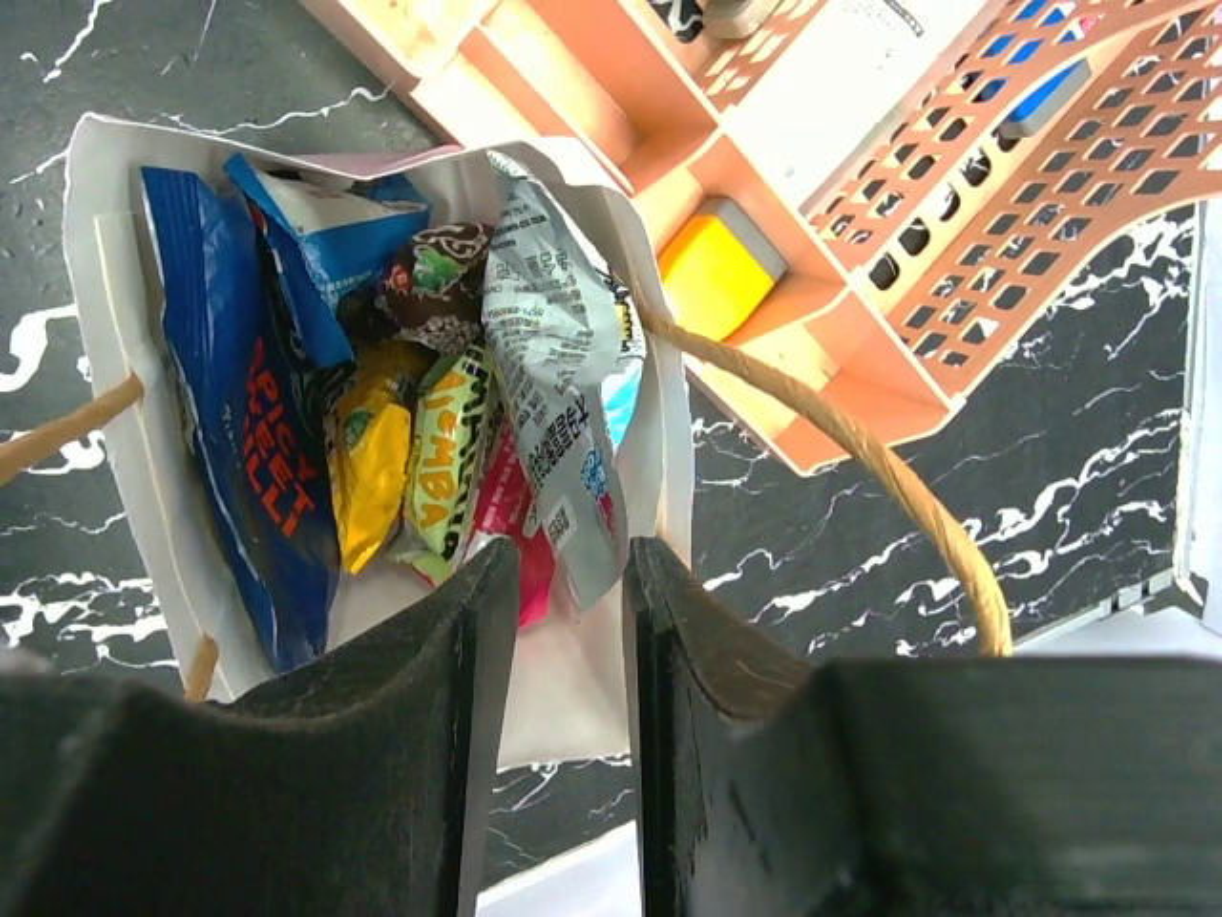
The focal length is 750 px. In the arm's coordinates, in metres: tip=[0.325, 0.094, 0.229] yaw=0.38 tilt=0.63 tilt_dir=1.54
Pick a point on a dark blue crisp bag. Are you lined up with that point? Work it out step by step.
Dark blue crisp bag: at (210, 228)
Spot straight below the gripper: (553, 521)
Gap right in the picture ≈ -0.063 m
Gap up in the picture ≈ 0.061 m
Picture right, in the arm's axes = (cos(yaw), sin(yaw)) = (cos(0.38), sin(0.38)) = (0.929, 0.371)
Picture up, in the arm's axes = (-sin(yaw), cos(yaw)) = (-0.371, 0.929)
Move = gap right · picture right + gap up · picture up = -0.063 · (0.929, 0.371) + 0.061 · (-0.371, 0.929) = (-0.081, 0.033) m
New position = tip + move = (0.325, 0.094) + (-0.081, 0.033) = (0.244, 0.127) m
Length of the move = √((-0.081)² + 0.033²) = 0.087 m
Lined up (within 0.02 m)? 0.087 ≥ 0.02, so no
